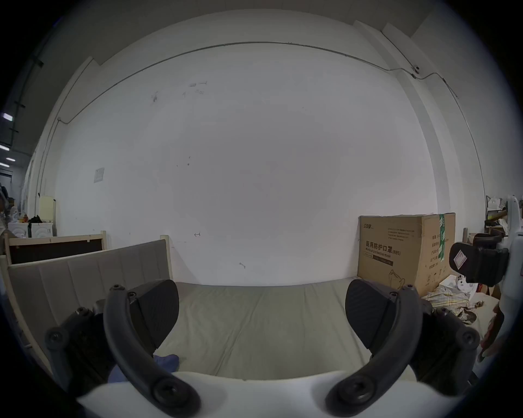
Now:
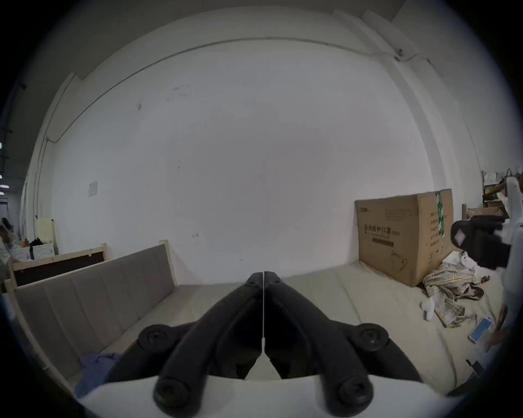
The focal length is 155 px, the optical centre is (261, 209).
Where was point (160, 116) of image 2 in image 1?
[174, 111]
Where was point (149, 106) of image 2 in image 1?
[164, 100]
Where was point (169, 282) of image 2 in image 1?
[165, 278]
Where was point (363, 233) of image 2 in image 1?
[364, 250]
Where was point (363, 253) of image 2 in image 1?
[362, 269]
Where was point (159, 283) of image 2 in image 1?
[155, 278]
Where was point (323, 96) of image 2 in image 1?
[338, 109]
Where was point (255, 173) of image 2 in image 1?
[264, 179]
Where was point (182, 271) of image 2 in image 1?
[180, 268]
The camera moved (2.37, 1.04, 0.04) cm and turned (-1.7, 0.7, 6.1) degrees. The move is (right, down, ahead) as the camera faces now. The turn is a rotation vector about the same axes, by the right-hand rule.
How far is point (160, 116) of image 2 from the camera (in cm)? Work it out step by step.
In image 1: (174, 111)
Lens distortion: too large to triangulate
Depth by eye ≈ 108.9 cm
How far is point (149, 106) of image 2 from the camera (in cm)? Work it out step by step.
In image 1: (164, 100)
Lens distortion: too large to triangulate
Depth by eye ≈ 109.0 cm
